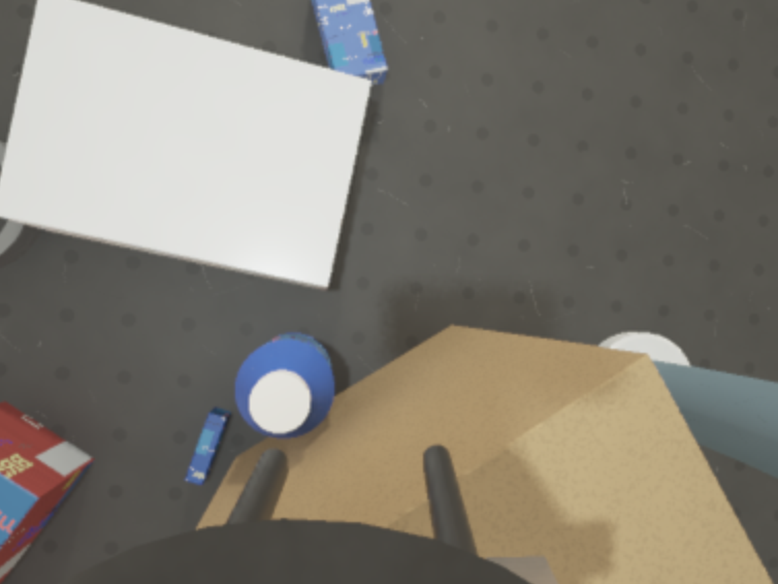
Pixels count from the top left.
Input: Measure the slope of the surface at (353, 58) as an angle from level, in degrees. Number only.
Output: 0
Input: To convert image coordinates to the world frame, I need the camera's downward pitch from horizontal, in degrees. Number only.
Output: 83
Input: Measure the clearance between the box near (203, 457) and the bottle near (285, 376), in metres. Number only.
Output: 0.027
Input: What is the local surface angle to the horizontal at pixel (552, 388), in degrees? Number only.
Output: 90
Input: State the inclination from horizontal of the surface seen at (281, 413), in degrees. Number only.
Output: 0
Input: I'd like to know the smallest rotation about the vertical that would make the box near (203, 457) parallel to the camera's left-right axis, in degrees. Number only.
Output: 70
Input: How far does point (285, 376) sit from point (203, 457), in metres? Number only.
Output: 0.152
